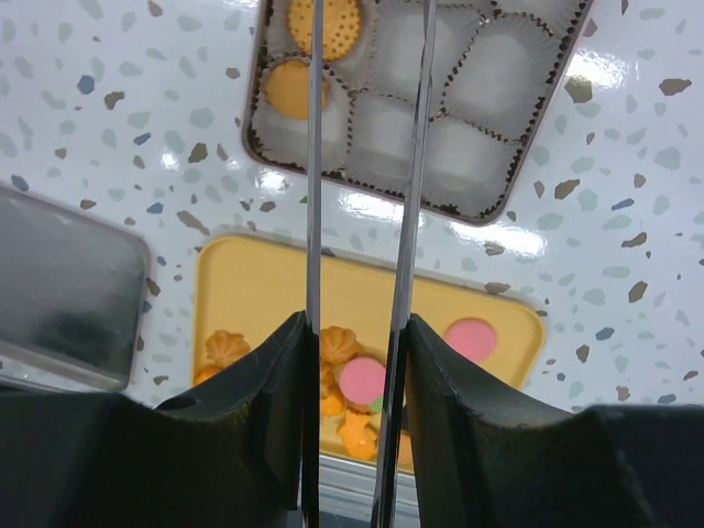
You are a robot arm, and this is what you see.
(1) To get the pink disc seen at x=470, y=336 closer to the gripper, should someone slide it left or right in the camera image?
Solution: left
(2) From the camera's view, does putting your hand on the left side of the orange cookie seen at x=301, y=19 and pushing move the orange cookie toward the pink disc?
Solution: yes
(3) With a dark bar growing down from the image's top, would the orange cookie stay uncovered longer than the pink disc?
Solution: no
